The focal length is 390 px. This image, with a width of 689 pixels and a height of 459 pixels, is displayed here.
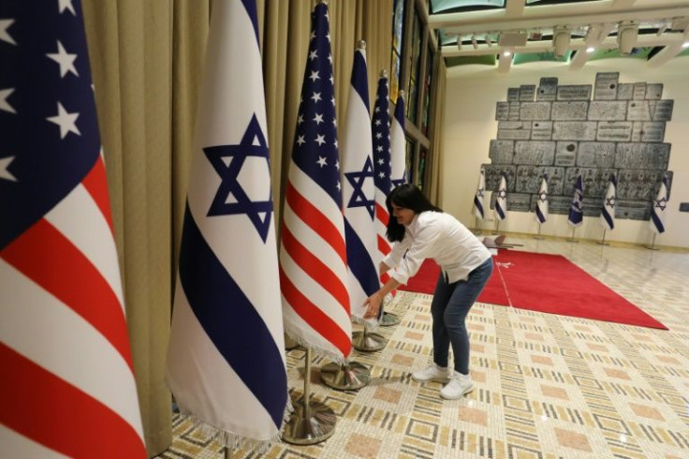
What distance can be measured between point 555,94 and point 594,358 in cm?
931

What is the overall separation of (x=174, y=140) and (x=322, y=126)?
675 millimetres

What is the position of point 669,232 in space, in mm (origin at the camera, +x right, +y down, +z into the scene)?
(8022, 81, 9555)

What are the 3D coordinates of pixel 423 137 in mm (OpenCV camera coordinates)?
(1802, -2101, 8828)

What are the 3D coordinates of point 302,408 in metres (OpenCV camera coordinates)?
(-0.22, 0.93, 2.00)

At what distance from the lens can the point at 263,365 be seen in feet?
4.02

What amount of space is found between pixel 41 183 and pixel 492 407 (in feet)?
7.74

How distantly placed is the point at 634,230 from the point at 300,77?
10458mm

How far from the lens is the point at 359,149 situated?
244 cm

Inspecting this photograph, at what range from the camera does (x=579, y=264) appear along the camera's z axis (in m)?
6.74

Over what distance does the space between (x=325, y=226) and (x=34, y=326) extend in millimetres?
1220

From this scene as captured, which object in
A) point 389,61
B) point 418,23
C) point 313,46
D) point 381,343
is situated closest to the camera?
point 313,46

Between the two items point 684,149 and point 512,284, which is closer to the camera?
point 512,284

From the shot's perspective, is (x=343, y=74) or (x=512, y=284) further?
(x=512, y=284)

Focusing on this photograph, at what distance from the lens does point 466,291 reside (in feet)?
7.32

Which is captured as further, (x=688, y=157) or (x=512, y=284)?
(x=688, y=157)

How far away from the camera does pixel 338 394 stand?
2.30m

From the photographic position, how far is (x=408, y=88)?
6.73m

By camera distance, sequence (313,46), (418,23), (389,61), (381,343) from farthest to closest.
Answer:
(418,23) → (389,61) → (381,343) → (313,46)

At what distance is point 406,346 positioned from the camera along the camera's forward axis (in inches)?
120

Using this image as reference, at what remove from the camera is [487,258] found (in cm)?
227

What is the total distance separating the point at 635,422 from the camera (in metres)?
2.15

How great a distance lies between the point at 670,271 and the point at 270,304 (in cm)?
787
